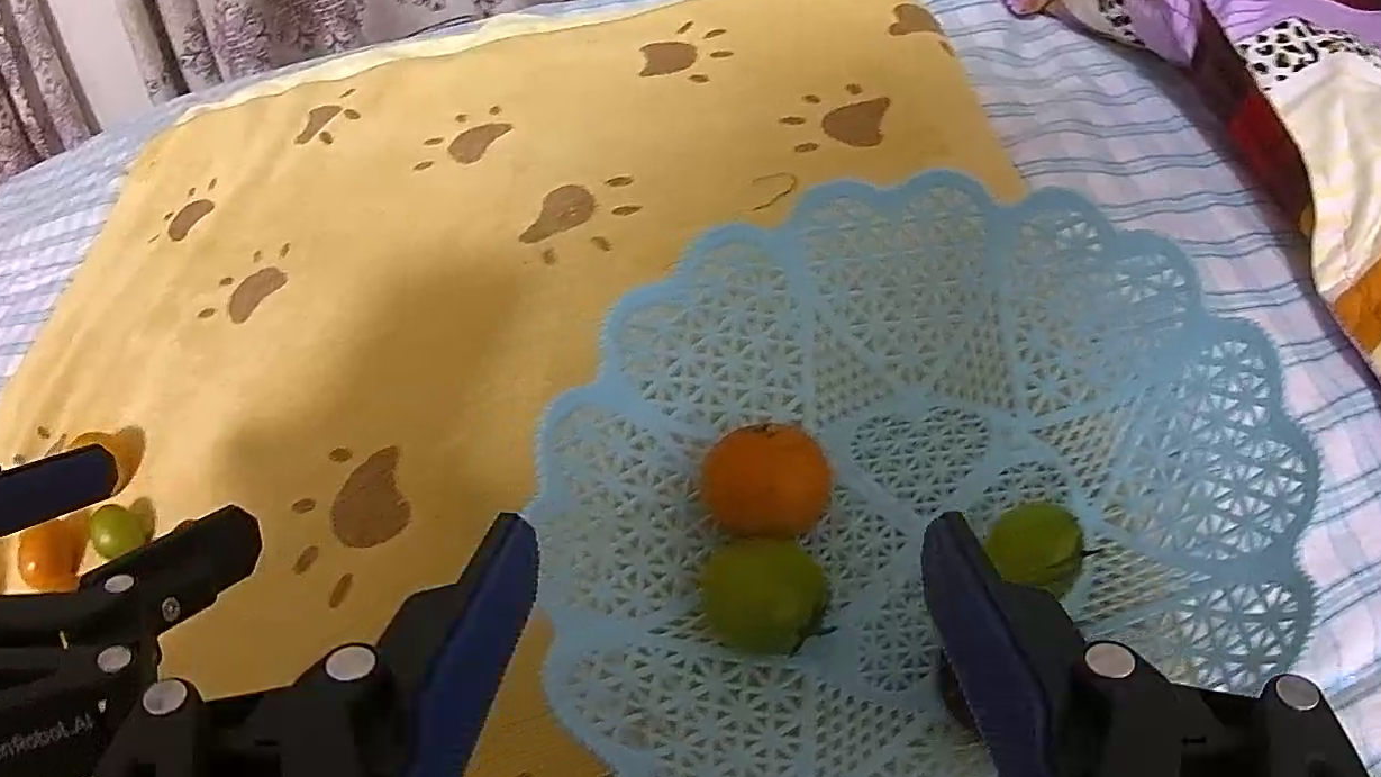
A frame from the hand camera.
Judging by the image, how wide do you think the green fruit at 760,588 is?
A) 0.018 m
B) 0.034 m
Answer:
B)
What's the camera's distance to the light blue lattice basket?
A) 0.111 m
B) 0.230 m
Answer:
B)
